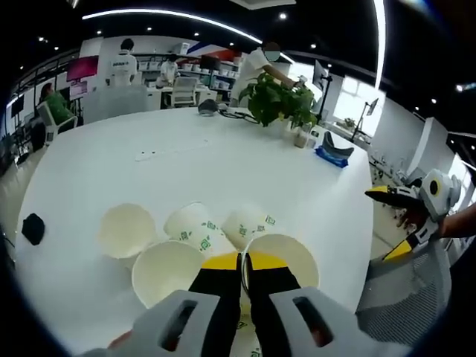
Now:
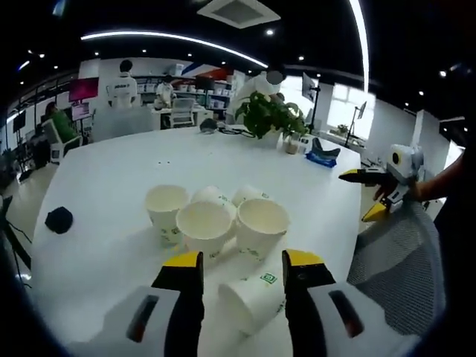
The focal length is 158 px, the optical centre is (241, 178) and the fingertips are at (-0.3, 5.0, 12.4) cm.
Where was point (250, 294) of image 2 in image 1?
out of view
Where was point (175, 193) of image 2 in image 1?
[138, 217]
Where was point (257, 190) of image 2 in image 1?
[260, 209]
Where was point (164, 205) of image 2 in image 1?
[124, 238]
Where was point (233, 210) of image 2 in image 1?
[224, 245]
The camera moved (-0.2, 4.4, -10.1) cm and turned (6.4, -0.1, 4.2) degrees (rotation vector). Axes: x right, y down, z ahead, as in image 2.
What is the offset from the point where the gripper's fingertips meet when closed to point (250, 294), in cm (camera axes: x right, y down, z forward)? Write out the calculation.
In image 1: out of view, so can't triangulate
Estimated depth ≈ 13.6 cm
Right of the camera ≈ 1.0 cm
Down from the camera ≈ 12.4 cm
Offset = (right, down, depth) - fingertips = (1.0, 12.4, 13.6) - (-0.3, 5.0, 12.4) = (1.3, 7.4, 1.2) cm
Between the fingers? no
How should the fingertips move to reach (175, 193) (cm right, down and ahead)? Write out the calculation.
In image 1: (138, 217)
Lens distortion: too large to triangulate
Estimated depth ≈ 23.7 cm
Right of the camera ≈ -10.7 cm
Down from the camera ≈ 2.4 cm
Offset = (right, down, depth) - fingertips = (-10.7, 2.4, 23.7) - (-0.3, 5.0, 12.4) = (-10.4, -2.6, 11.3) cm
Between the fingers? no
